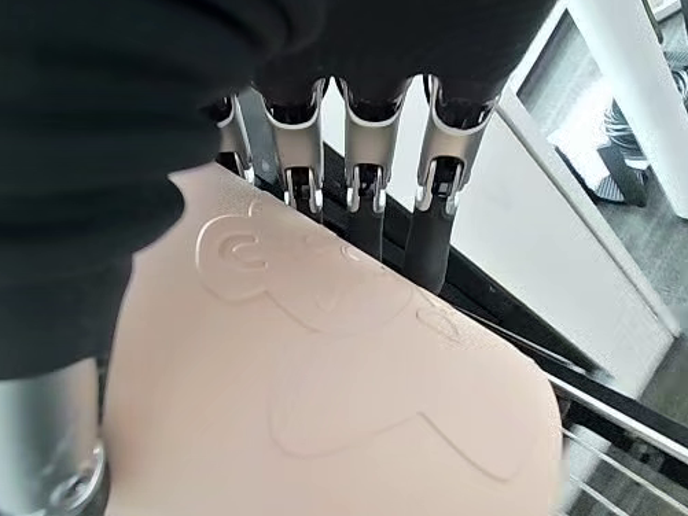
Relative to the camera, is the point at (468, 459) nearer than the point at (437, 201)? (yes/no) yes
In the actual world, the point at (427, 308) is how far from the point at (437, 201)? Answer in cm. ~4.1 cm
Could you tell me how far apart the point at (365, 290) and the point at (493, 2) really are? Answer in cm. Close to 6.1 cm.
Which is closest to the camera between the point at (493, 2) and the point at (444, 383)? It's the point at (493, 2).
